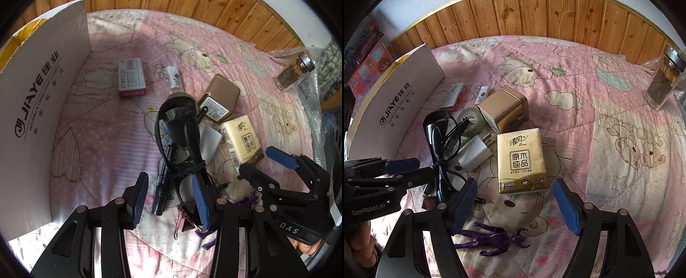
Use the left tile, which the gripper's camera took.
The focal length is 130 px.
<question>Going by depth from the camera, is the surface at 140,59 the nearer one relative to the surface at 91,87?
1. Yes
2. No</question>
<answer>2</answer>
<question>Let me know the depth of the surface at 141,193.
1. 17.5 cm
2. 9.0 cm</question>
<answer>2</answer>
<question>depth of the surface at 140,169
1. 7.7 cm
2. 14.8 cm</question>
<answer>2</answer>
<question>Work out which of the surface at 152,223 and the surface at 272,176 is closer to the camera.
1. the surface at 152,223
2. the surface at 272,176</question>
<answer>1</answer>
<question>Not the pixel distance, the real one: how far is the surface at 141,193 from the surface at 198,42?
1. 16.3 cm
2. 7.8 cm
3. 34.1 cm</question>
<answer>3</answer>
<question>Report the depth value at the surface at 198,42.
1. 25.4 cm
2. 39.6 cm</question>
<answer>1</answer>
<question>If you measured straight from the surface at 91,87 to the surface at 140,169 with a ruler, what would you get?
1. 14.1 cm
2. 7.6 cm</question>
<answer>1</answer>
